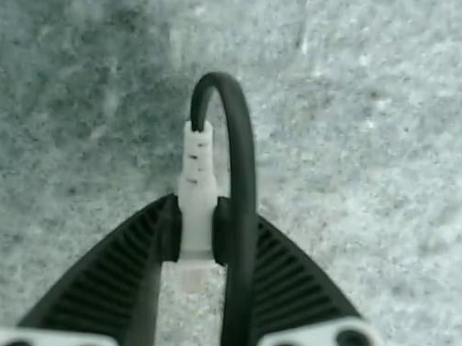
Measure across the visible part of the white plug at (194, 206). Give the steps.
Physical span ~ 1.0 cm
Opposite edges: (180, 206), (216, 206)
Span in pixels = 216 - 180 = 36 px
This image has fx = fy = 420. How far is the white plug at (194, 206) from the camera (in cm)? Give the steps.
Depth = focal length * physical span / span in pixels = 420 * 1.0 / 36 = 11.7 cm
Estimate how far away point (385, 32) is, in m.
0.15
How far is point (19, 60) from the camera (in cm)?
15.1
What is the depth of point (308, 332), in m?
0.08
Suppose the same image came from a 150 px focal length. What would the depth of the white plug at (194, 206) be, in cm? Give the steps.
Depth = focal length * physical span / span in pixels = 150 * 1.0 / 36 = 4.2 cm
